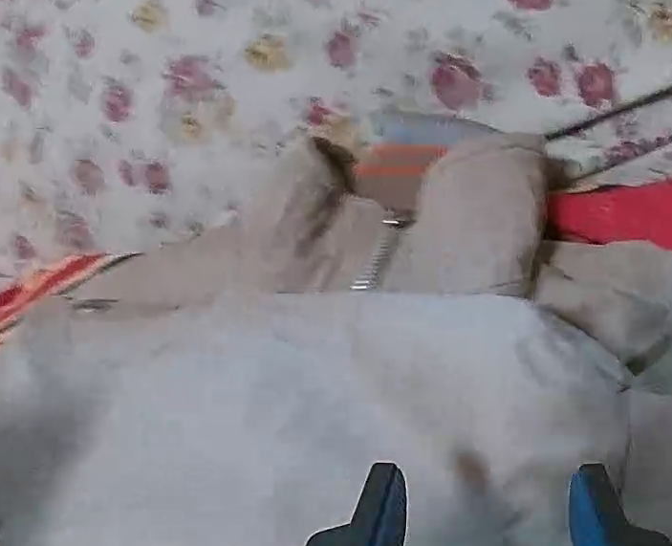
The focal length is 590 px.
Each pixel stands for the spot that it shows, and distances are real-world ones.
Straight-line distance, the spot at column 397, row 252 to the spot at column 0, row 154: 36.7 cm.
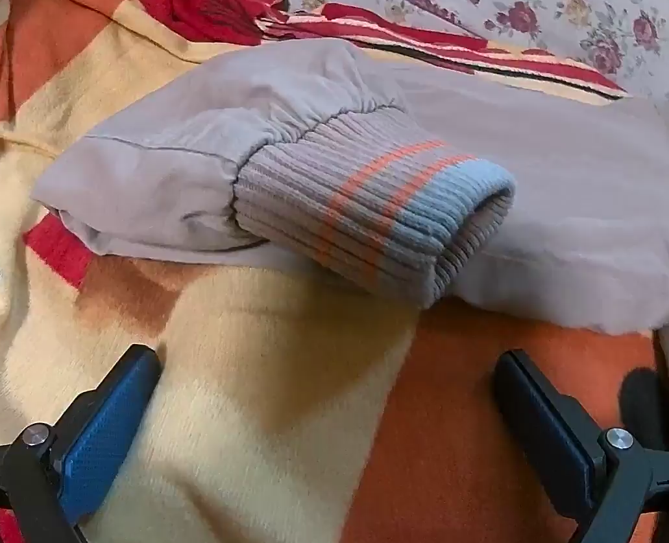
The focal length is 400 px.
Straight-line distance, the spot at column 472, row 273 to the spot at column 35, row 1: 31.7 cm.
